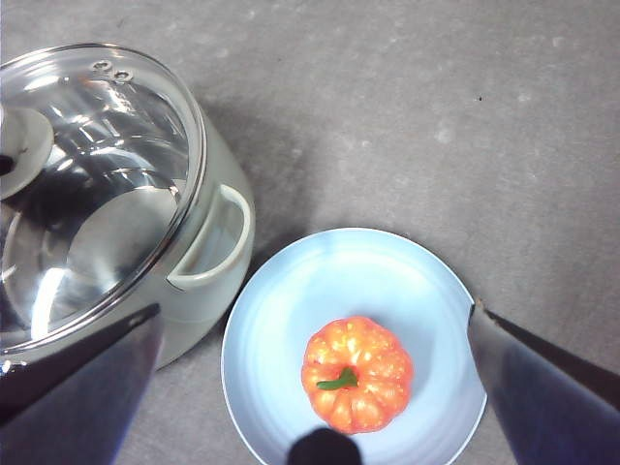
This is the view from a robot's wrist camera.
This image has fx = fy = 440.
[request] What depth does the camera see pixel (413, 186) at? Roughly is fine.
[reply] 40cm
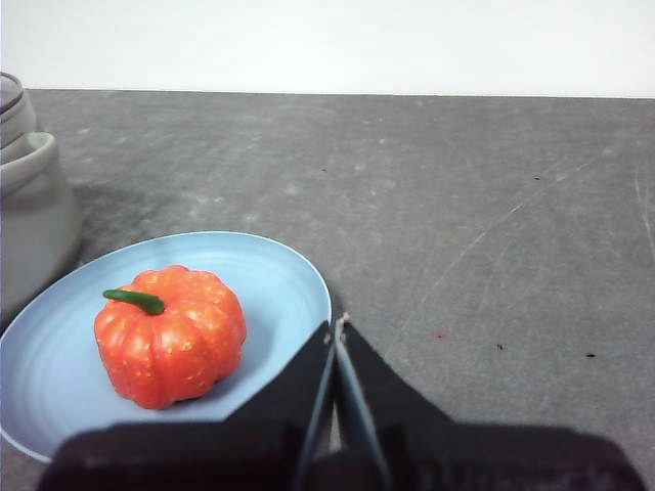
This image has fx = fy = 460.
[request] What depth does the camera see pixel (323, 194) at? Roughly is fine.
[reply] 47cm
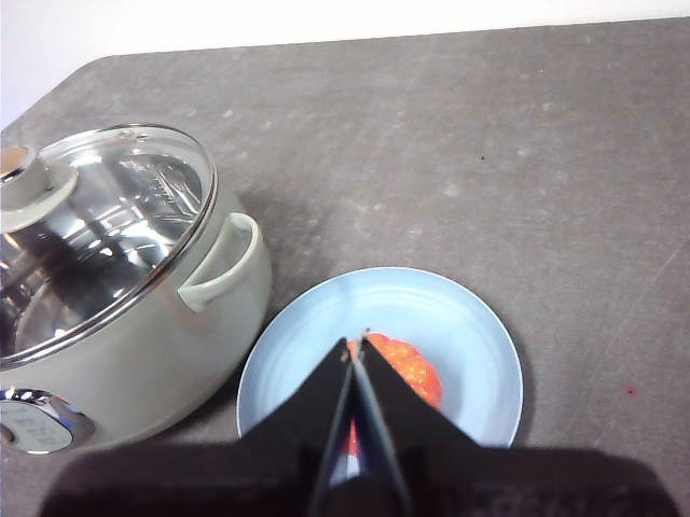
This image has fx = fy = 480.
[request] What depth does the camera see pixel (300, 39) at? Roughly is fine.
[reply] 79cm
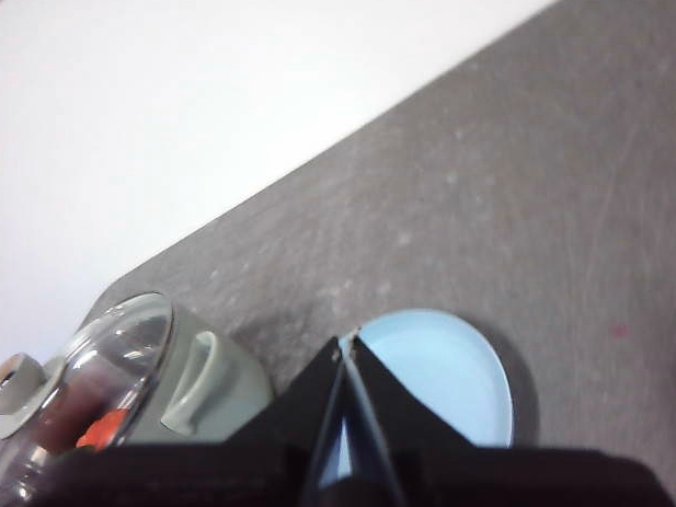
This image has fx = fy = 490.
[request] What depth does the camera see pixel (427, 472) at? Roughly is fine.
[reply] 6cm
